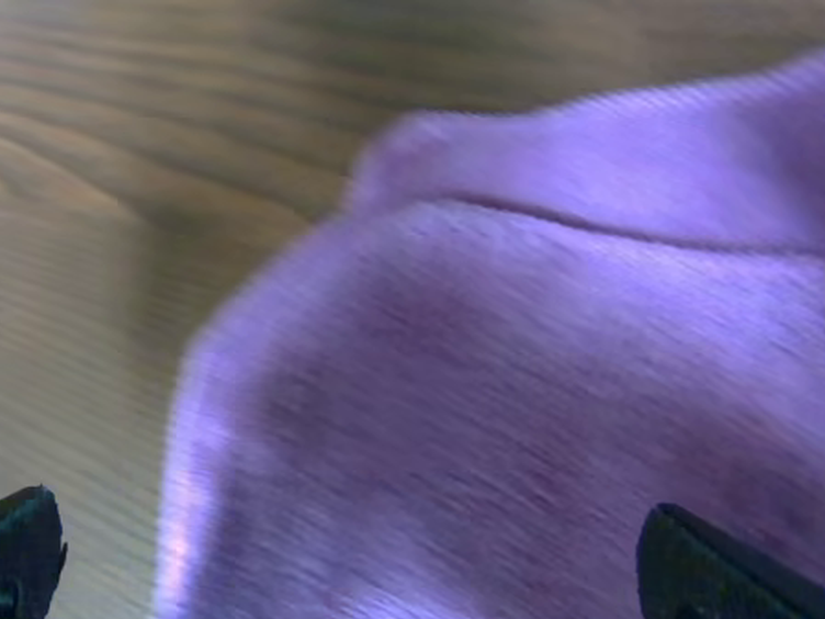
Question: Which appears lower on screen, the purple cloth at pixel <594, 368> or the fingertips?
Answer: In the photo, the fingertips appear lower than the purple cloth at pixel <594, 368>.

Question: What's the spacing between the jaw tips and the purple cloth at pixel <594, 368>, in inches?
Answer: I estimate 2.9 inches.

